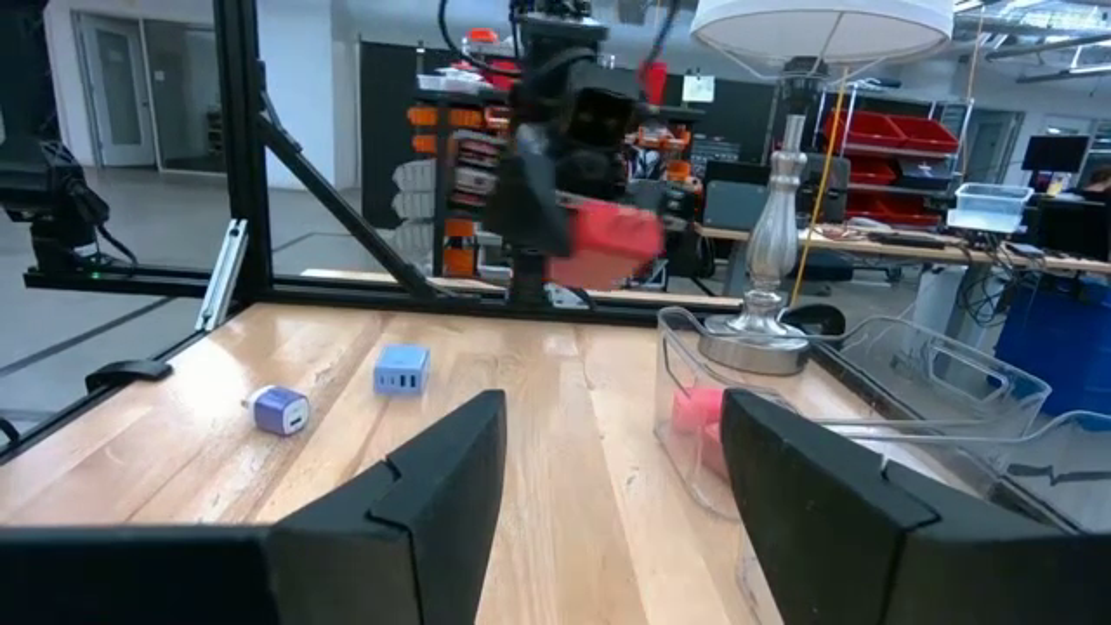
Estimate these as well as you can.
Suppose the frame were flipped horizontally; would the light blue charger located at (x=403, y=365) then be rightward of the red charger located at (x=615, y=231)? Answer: yes
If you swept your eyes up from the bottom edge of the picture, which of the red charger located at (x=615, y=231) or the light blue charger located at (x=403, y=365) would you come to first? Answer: the light blue charger
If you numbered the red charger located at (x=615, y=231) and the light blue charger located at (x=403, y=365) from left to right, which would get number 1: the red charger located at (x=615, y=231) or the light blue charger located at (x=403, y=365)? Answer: the light blue charger
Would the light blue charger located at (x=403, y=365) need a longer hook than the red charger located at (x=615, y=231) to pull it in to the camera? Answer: yes
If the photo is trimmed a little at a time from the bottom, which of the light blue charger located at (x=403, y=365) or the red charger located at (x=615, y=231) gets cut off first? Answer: the light blue charger
